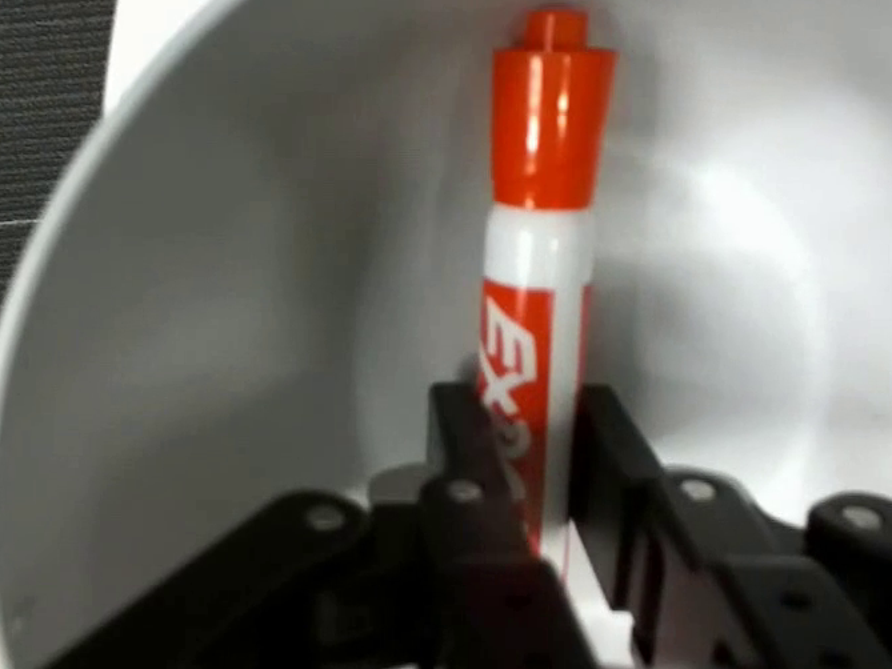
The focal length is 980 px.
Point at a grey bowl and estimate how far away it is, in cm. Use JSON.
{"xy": [187, 328], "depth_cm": 13.4}
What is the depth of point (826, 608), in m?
0.096
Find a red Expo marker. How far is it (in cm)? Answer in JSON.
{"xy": [540, 253], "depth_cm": 14.6}
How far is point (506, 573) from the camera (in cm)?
10.1
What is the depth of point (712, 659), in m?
0.100
